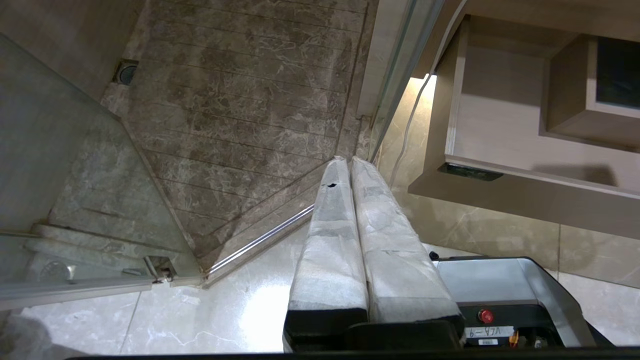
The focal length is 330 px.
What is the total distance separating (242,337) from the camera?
0.814m

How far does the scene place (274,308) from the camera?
0.833 metres

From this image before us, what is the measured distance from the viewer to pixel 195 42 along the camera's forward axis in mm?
1027

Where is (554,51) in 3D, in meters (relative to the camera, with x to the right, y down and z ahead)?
(0.531, -0.301, 0.726)

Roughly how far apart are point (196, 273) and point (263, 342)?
0.243 meters

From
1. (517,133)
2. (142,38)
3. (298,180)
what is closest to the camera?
(517,133)

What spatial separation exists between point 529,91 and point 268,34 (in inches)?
29.99

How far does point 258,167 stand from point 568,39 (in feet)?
2.576

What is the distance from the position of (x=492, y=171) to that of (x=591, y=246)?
2.166 feet

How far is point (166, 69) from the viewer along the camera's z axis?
998mm

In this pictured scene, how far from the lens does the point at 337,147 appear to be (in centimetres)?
93.7

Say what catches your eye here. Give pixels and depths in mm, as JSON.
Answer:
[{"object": "drawer", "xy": [494, 130], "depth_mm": 716}]

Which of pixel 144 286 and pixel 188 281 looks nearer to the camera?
pixel 144 286

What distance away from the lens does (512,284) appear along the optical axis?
0.647m

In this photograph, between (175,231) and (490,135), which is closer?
(490,135)

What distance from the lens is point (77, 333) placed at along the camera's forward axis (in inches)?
31.86

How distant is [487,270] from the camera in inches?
25.61

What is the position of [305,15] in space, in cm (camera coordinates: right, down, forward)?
(-4.5, -55.4, 106.1)
